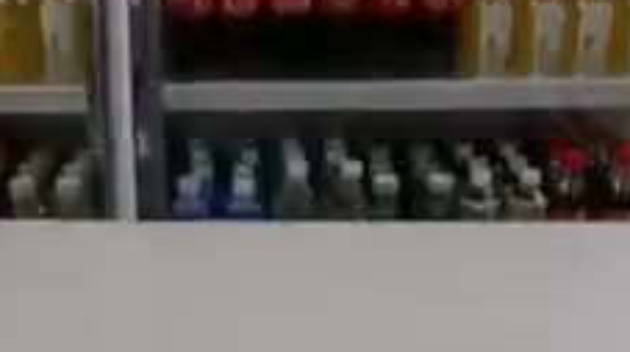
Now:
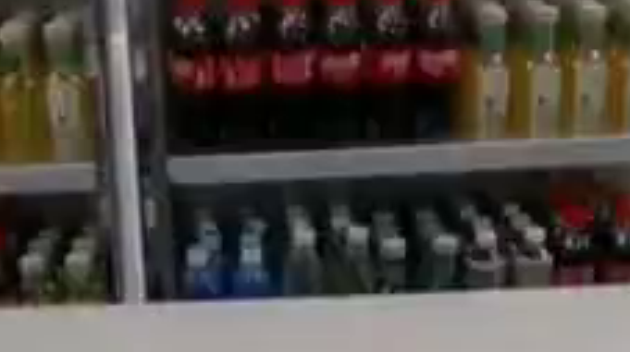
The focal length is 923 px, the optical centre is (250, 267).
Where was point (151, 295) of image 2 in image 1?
[143, 220]
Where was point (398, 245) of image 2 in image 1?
[391, 181]
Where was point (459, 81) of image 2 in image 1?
[461, 16]
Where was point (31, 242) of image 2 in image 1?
[21, 164]
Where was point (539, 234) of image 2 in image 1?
[535, 176]
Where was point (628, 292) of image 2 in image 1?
[616, 232]
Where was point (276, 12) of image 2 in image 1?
out of view
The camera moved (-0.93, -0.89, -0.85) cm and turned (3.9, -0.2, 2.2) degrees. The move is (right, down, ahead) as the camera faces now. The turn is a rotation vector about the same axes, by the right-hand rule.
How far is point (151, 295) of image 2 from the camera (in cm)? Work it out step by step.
Match in image 1: (143, 220)
Lens distortion: small
Without the rotation = (143, 220) rotated by (-3.9, 0.2, -2.2) degrees = (146, 287)
Disparity in y = 287 − 295 = -8 px, too small to triangulate
Estimated depth ≈ 138.3 cm
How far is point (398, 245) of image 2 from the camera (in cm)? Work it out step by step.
Match in image 1: (391, 181)
Lens distortion: small
Without the rotation = (391, 181) rotated by (-3.9, 0.2, -2.2) degrees = (392, 239)
Disparity in x = 392 − 398 = -6 px, too small to triangulate
Estimated depth ≈ 141.4 cm
